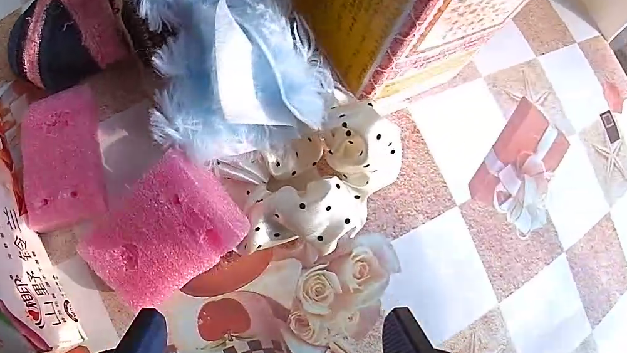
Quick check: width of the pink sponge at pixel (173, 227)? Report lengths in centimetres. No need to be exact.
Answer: 4 cm
